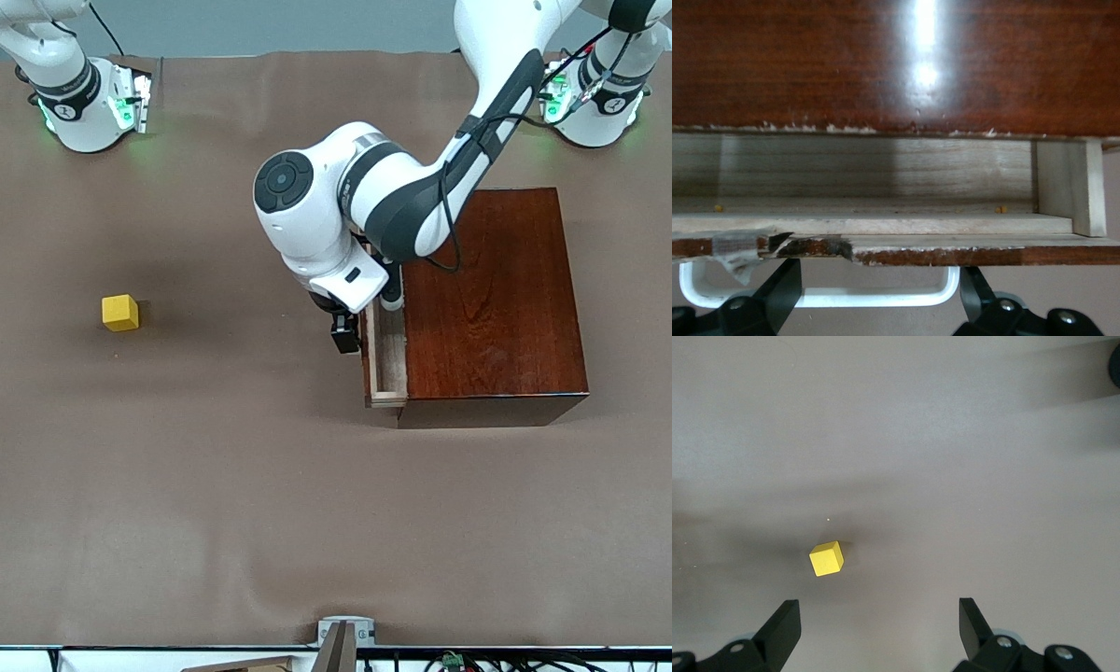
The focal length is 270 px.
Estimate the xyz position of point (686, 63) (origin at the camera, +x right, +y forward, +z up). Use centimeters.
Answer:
(-8.9, 11.4, 4.5)

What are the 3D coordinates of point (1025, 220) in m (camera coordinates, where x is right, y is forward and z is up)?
(0.067, 0.142, -0.026)

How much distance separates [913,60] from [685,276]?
21.0cm

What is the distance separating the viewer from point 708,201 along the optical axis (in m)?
0.172

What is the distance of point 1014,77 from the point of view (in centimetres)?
12.1

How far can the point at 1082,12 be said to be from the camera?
0.125m

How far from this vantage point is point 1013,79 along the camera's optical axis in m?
0.121

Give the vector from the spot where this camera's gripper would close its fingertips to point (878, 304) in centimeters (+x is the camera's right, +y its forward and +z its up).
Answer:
(-0.5, 3.7, -3.8)

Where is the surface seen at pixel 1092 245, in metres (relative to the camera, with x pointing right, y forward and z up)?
(0.086, 0.119, -0.033)

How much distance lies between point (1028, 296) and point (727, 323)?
33.2 centimetres

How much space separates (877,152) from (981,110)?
81 mm

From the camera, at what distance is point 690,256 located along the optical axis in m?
0.112

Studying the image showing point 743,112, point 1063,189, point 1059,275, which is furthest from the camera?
point 1059,275

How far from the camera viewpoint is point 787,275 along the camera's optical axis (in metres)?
0.131

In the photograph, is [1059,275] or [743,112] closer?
[743,112]

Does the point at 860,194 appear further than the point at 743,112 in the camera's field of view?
Yes

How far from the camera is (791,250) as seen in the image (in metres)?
0.116

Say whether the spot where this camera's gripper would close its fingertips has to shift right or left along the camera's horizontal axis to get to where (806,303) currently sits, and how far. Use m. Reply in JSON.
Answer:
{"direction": "left", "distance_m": 0.056}

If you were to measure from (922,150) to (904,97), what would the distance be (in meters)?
0.068

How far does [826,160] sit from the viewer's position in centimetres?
17.9

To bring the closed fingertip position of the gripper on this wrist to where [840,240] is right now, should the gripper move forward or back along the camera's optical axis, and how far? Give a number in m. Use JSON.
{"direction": "back", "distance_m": 0.046}

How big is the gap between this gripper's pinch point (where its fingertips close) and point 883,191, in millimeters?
51

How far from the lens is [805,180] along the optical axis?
0.578 ft

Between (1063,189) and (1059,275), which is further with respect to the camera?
(1059,275)

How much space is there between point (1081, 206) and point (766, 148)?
0.628 ft

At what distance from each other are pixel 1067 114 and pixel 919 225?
85 millimetres

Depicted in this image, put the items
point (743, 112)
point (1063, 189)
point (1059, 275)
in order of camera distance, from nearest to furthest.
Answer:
point (743, 112), point (1063, 189), point (1059, 275)
